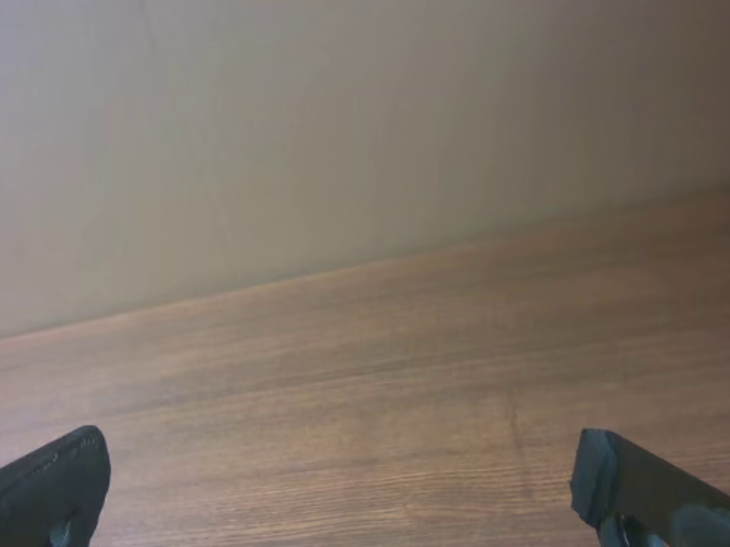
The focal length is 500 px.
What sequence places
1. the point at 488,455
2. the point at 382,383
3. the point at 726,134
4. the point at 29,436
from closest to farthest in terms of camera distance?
the point at 488,455 → the point at 382,383 → the point at 29,436 → the point at 726,134

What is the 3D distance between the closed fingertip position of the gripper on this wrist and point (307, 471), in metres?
0.27

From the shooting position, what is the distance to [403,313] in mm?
504

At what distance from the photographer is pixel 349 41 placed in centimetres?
53.6

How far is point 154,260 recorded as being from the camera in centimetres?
65.5

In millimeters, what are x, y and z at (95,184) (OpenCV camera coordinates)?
(-342, -113, 610)

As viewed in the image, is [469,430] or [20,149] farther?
[20,149]

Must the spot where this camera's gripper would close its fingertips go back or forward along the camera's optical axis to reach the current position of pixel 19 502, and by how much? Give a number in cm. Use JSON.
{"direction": "back", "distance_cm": 2.8}

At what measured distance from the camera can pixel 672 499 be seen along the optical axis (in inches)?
2.78

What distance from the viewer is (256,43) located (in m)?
0.54

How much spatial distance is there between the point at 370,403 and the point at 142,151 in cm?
42.4

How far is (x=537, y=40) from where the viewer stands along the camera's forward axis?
1.752 ft

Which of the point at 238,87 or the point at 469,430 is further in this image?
the point at 238,87

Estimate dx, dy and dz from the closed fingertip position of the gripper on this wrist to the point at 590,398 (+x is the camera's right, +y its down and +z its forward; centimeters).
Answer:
(15.9, 5.2, 25.0)

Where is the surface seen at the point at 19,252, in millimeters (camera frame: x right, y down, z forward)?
(-473, -28, 654)

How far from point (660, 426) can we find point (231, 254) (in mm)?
510

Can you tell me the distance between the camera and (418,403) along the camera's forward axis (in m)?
0.38

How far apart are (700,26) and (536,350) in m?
0.41

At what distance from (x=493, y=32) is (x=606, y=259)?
268 millimetres

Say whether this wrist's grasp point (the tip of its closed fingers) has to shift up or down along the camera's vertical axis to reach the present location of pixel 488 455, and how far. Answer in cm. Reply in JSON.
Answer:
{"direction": "down", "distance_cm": 8.3}

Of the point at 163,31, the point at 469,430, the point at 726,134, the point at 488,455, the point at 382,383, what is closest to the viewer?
the point at 488,455

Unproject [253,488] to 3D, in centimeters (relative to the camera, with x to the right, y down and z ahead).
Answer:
(-7.8, 15.0, 34.0)

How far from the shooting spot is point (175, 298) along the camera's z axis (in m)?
0.68

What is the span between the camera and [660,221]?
55.3 centimetres

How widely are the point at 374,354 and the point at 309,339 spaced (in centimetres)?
8.1

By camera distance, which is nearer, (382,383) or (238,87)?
(382,383)

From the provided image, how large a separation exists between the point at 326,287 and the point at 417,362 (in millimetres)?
206
